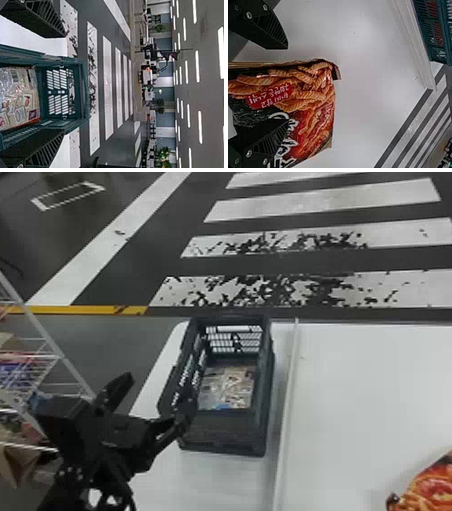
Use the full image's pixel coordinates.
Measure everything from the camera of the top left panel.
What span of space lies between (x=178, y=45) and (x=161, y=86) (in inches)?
194.21

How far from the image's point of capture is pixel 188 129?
8.102m

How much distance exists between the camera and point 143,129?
1006.1 centimetres

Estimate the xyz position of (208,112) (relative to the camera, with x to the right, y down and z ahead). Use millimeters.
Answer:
(3137, 927, 4700)

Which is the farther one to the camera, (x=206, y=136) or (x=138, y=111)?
(x=138, y=111)

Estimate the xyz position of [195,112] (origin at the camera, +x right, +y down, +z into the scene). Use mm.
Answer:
(3675, 1258, 6443)

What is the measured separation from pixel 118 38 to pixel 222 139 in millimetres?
3946

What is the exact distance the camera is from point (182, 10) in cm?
849.6

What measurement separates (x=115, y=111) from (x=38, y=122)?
3.509 m

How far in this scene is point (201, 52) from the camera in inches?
206.73

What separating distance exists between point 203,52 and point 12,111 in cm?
586.2

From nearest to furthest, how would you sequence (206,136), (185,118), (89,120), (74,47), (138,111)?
(74,47)
(89,120)
(206,136)
(138,111)
(185,118)

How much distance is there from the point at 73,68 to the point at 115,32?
4044 millimetres

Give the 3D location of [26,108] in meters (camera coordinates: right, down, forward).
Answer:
(-0.228, 0.065, 0.425)

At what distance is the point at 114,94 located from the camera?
12.976 feet

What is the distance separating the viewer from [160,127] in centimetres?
1376.8

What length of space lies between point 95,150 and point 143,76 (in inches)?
201.63

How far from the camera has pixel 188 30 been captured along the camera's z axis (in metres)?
7.138

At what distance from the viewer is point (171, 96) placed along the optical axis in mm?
13737

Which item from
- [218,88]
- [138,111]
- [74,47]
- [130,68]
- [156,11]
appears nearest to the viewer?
[74,47]

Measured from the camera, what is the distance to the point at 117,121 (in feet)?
13.818

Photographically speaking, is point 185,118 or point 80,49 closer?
point 80,49
